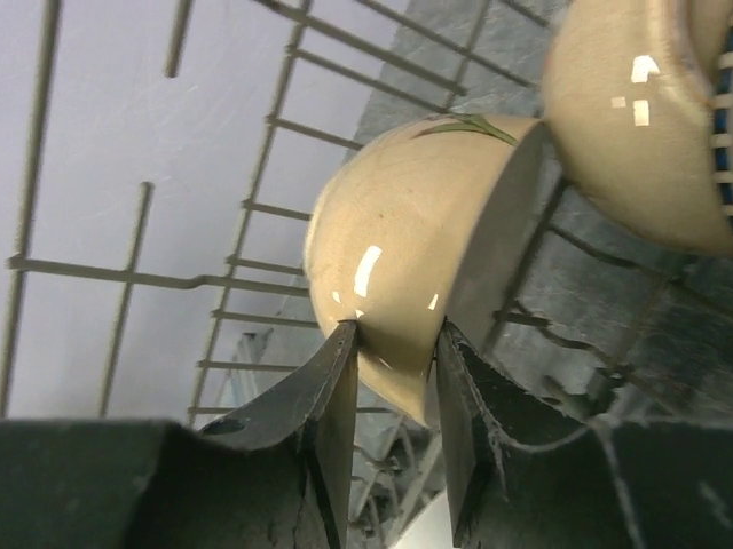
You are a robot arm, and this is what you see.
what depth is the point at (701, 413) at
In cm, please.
19.2

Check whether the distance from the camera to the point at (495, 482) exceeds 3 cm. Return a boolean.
true

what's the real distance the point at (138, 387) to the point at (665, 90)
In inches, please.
30.3

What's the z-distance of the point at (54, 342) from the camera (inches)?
25.6

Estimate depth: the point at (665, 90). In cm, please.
10.2

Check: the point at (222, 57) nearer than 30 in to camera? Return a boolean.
true

